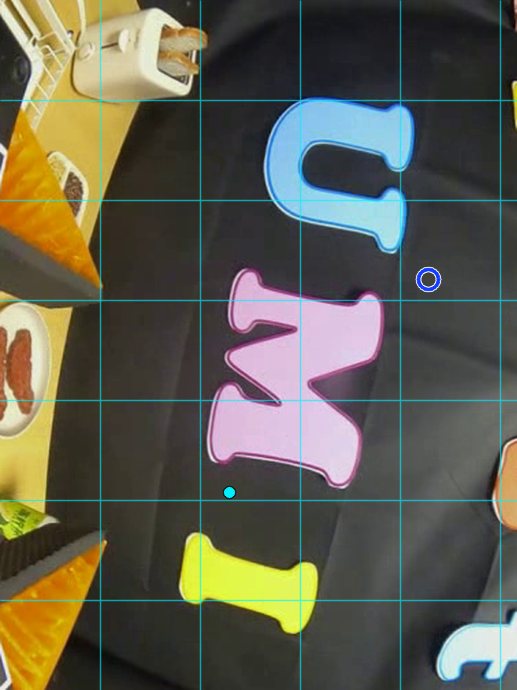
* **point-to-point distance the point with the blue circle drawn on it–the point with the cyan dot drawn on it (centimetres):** 55
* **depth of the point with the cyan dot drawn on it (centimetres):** 74
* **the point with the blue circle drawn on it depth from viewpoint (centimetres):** 74
